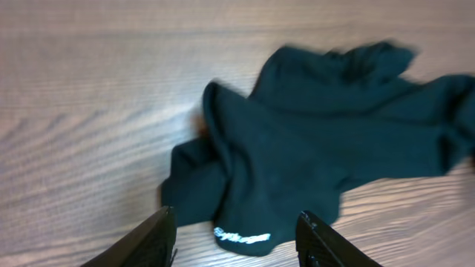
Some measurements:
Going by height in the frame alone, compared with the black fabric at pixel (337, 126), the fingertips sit lower.
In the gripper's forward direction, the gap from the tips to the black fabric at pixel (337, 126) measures 21 centimetres.
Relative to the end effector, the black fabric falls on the right.
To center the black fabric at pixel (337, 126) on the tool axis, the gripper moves 13 centimetres right and 6 centimetres down.
